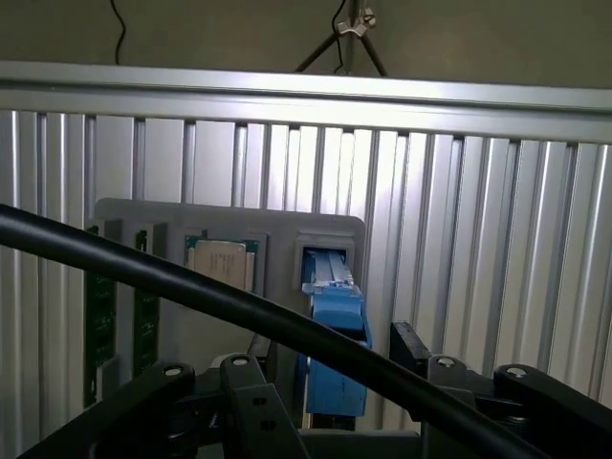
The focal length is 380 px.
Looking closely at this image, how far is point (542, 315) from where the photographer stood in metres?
0.28

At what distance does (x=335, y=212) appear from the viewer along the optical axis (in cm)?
28.2

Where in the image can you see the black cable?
(192,288)

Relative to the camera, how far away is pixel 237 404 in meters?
0.08

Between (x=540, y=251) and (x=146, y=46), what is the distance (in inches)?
47.63

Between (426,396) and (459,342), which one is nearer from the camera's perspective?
(426,396)

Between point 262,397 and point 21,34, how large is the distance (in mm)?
1522

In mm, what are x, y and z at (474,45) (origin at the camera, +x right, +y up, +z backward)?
(497, 553, -1094)

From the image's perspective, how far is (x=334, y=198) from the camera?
282 millimetres

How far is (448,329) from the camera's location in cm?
28.6

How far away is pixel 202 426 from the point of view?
9.3cm

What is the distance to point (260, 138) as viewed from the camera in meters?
0.28

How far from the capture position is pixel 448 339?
286 mm

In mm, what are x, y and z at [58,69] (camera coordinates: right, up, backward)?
(-189, 126, -285)

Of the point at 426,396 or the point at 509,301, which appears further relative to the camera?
the point at 509,301

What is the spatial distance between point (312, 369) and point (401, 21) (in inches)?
47.99

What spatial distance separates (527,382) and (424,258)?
0.19 meters

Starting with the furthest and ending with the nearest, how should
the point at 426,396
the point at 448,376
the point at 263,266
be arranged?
the point at 263,266, the point at 448,376, the point at 426,396
